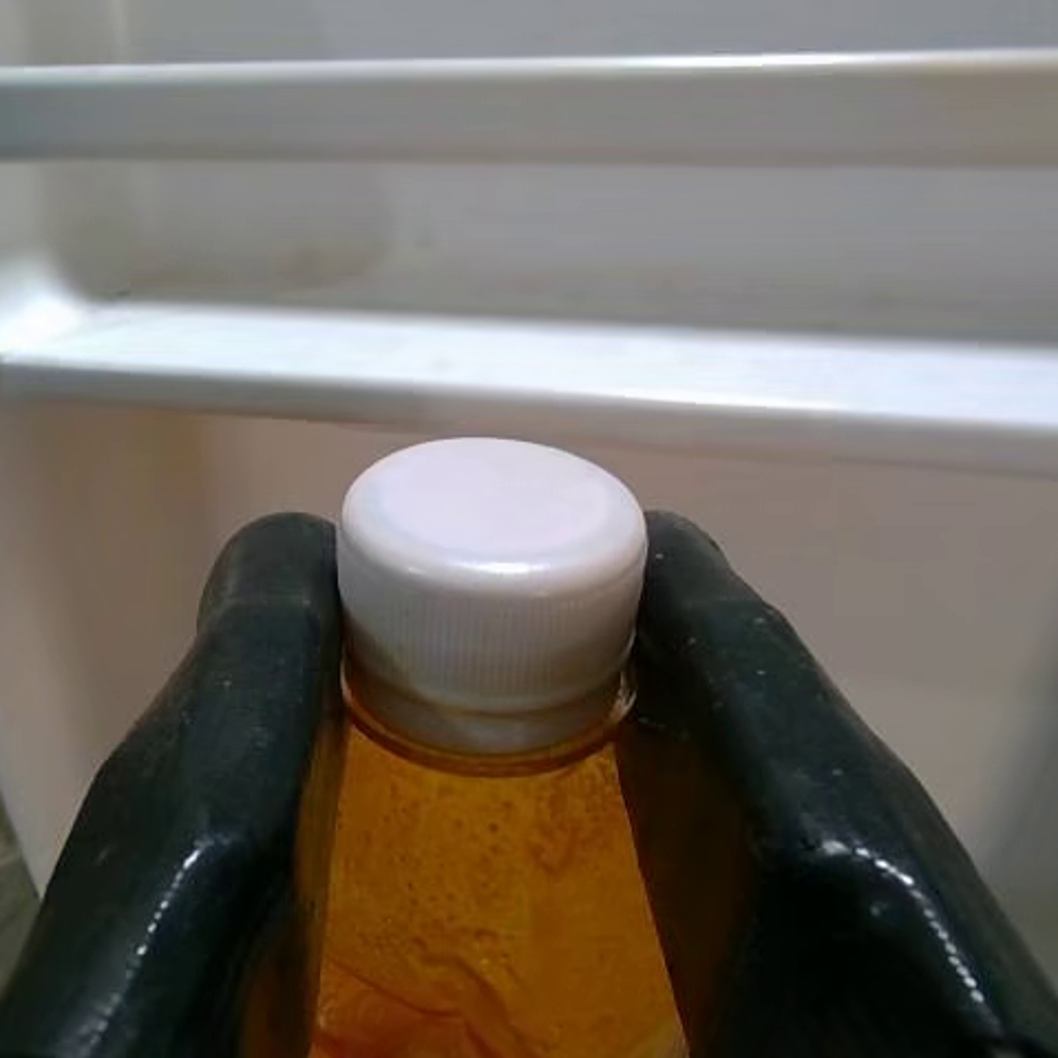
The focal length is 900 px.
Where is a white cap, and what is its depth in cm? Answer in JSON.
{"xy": [489, 551], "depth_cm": 7.5}
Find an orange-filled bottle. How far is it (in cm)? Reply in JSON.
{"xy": [489, 928], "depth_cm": 9.0}
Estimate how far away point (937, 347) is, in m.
0.160
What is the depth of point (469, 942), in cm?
9.1
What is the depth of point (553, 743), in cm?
7.8
